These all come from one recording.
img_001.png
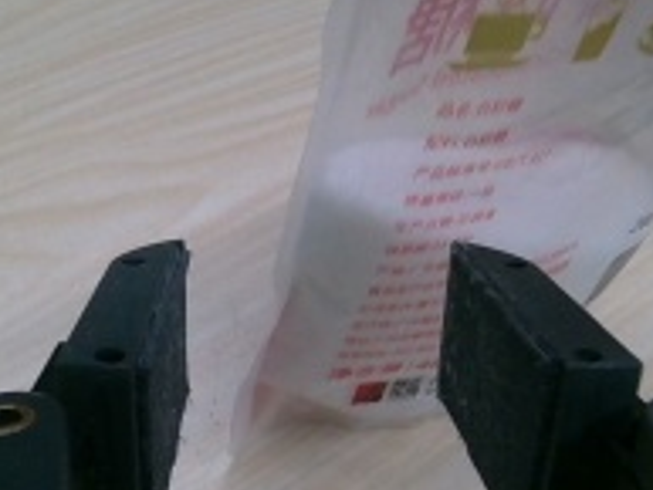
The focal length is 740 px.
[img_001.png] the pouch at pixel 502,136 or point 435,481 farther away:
point 435,481
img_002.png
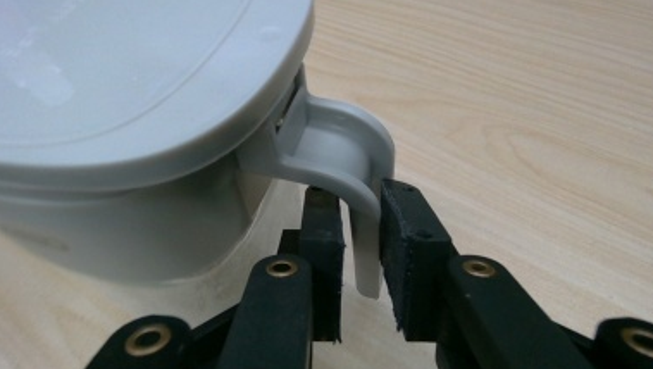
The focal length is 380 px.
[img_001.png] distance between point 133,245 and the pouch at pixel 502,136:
0.14 meters
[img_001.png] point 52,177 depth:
0.24 meters
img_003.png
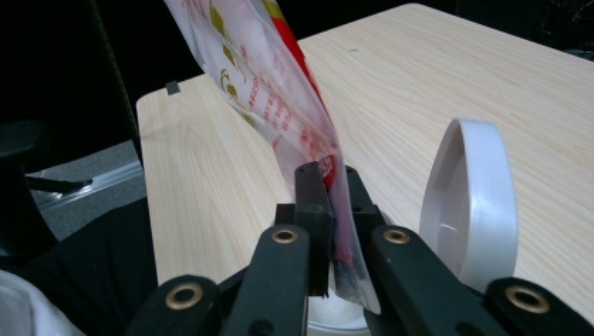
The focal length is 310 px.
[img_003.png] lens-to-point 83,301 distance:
0.35 meters
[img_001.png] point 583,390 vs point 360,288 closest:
point 583,390
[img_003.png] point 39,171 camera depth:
1.37 meters
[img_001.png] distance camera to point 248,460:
0.18 meters
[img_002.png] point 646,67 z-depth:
0.24 meters
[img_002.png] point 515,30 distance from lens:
0.26 meters
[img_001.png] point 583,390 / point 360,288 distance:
0.06 meters
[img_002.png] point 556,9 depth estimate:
0.28 meters
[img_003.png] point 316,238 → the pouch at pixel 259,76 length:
0.09 meters
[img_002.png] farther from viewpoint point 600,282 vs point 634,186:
point 634,186
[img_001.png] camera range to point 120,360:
0.08 meters
